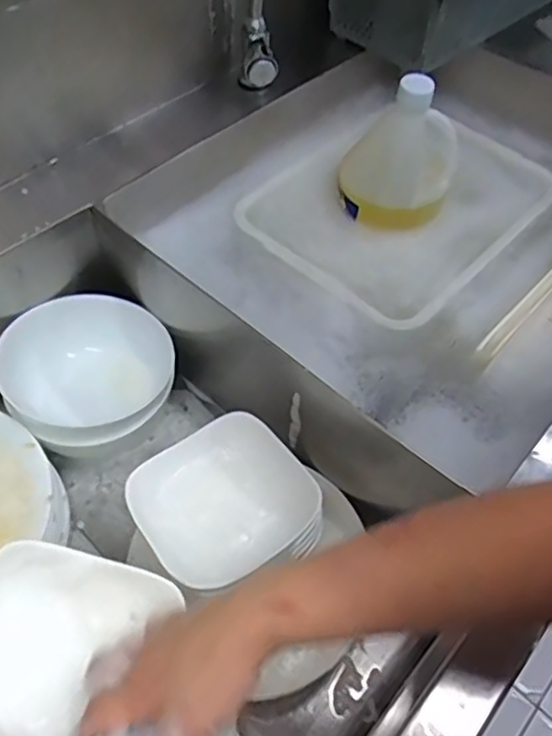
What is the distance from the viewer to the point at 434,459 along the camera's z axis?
2.126ft

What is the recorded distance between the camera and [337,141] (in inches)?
35.10

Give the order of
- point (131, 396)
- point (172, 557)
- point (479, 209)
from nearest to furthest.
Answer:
point (172, 557)
point (131, 396)
point (479, 209)

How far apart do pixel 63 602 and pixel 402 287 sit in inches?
19.63

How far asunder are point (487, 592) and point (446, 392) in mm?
361

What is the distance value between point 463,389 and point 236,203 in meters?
0.364

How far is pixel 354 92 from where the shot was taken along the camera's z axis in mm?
902

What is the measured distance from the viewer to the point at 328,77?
880mm

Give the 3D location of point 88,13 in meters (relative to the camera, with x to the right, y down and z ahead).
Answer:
(-0.208, -0.394, 0.700)

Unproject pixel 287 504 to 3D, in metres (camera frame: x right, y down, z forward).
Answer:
(0.010, 0.123, 0.599)

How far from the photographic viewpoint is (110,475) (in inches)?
28.80

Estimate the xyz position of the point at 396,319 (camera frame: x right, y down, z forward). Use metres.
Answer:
(0.140, -0.057, 0.753)

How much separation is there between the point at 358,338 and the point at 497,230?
27.5cm

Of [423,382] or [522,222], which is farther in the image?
[522,222]

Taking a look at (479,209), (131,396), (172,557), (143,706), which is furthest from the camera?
(479,209)

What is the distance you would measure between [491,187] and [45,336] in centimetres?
59.1

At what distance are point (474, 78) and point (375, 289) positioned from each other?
0.388 metres

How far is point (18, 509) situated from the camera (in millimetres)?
624

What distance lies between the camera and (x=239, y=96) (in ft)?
2.810

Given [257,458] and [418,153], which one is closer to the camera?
[257,458]

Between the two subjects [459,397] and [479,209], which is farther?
[479,209]

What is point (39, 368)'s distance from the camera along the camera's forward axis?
2.452 feet

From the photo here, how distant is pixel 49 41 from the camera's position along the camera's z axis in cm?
68.3
